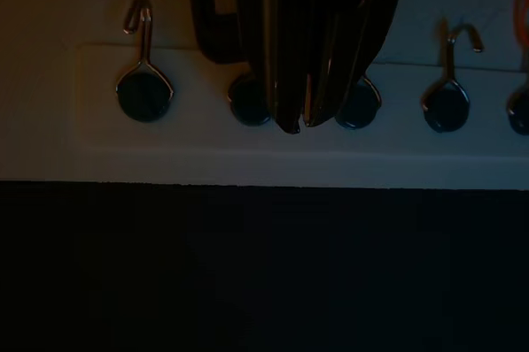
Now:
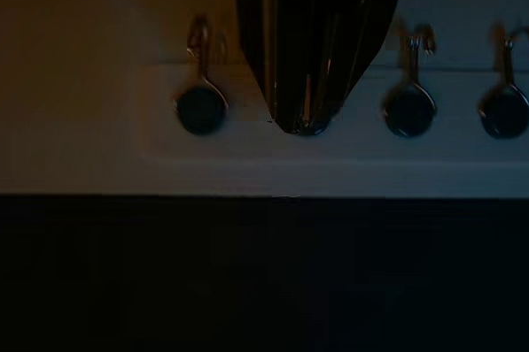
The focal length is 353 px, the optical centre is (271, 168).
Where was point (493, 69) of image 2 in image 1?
[437, 64]
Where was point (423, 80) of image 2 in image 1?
[370, 73]
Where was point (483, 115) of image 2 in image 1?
[425, 108]
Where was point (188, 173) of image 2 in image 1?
[130, 162]
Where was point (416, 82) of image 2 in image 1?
[364, 75]
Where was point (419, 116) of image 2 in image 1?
[365, 108]
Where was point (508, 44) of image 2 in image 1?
[450, 40]
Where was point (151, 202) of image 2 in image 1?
[91, 191]
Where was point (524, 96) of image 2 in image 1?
[463, 91]
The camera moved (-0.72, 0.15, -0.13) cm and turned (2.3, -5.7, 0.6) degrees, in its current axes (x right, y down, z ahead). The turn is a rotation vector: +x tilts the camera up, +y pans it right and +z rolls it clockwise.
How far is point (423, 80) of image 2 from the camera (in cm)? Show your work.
Same point in image 1: (370, 73)
Lens distortion: small
Corrected for the turn = (370, 73) rotated by (-2.3, 5.7, -0.6) degrees = (407, 84)
Parallax in x = 407 - 423 = -16 px
Pixels from centre = 407 - 271 = 136 px
Depth = (focal length * move right - pixels from centre * move ahead) / parallax = (353 * (-0.72) - 136 * (-0.13)) / (-16) = (-254.16 - (-17.68)) / (-16) = -236.48 / (-16) = 14.8 cm
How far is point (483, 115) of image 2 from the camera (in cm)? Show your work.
Same point in image 1: (425, 108)
Lens distortion: small
Corrected for the turn = (425, 108) rotated by (-2.3, 5.7, -0.6) degrees = (467, 118)
Parallax in x = 467 - 483 = -16 px
Pixels from centre = 467 - 271 = 196 px
Depth = (focal length * move right - pixels from centre * move ahead) / parallax = (353 * (-0.72) - 196 * (-0.13)) / (-16) = (-254.16 - (-25.48)) / (-16) = -228.68 / (-16) = 14.3 cm
